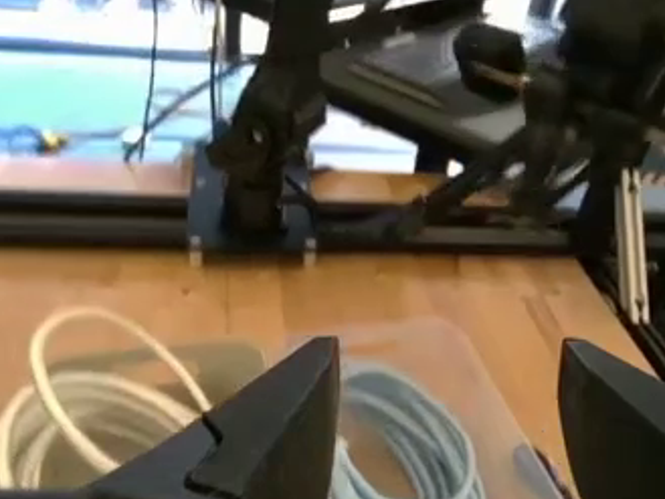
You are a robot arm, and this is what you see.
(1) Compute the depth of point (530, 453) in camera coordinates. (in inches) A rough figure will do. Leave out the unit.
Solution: 19
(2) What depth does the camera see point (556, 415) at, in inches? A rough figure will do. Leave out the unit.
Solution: 20
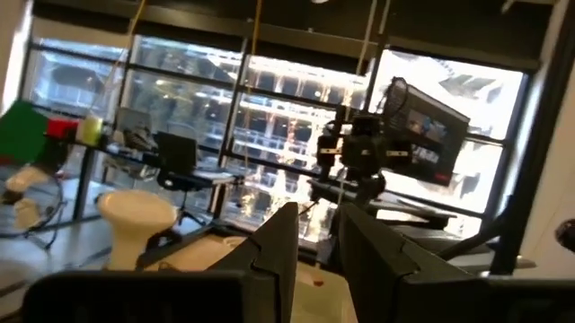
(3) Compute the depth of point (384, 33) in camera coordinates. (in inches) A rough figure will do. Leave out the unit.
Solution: 124
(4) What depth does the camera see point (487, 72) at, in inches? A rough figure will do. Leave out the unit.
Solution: 120
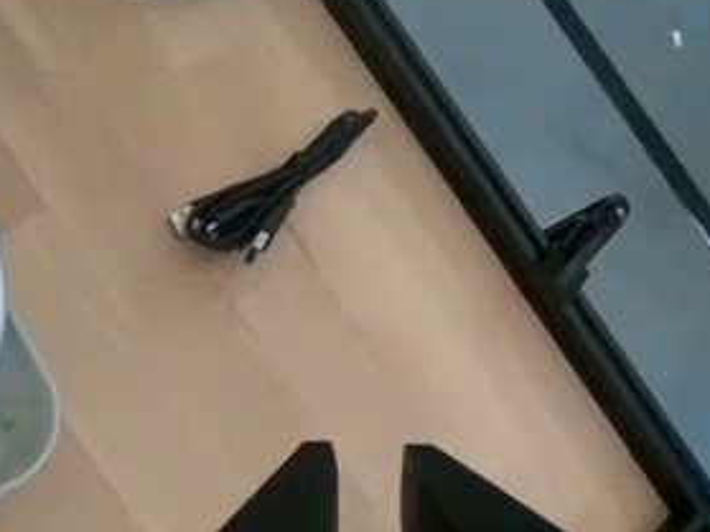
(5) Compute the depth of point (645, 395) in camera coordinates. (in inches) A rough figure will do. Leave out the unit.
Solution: 18
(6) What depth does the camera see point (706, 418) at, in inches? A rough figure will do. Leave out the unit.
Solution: 68
